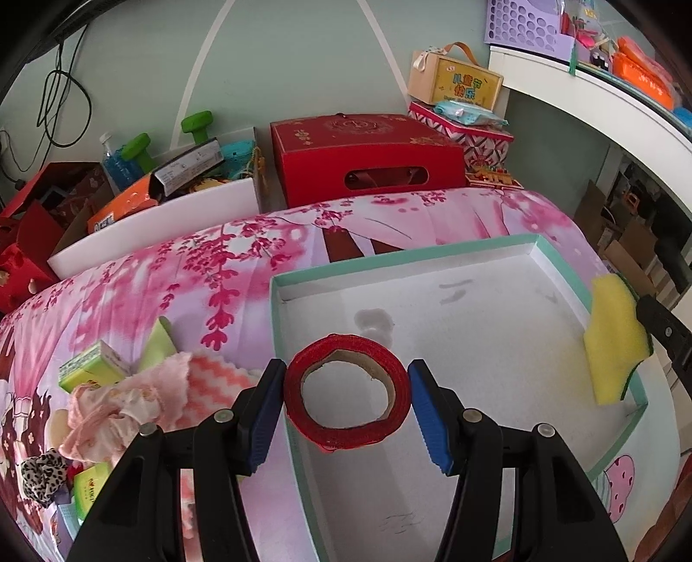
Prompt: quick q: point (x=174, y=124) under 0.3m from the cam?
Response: no

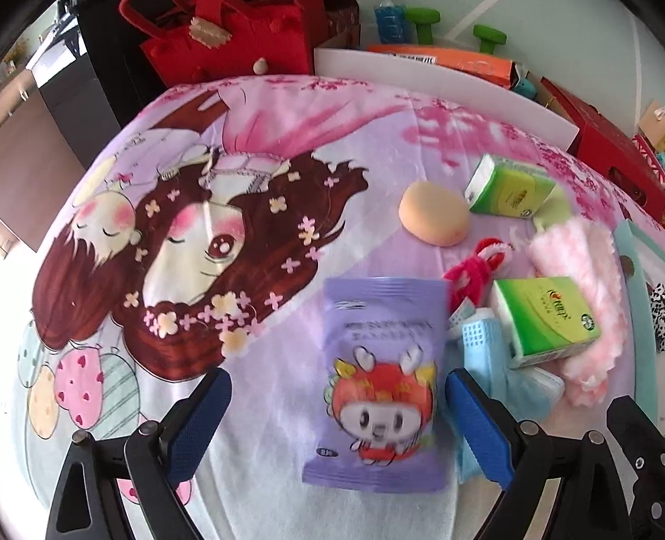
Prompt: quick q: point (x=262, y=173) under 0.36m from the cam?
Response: yes

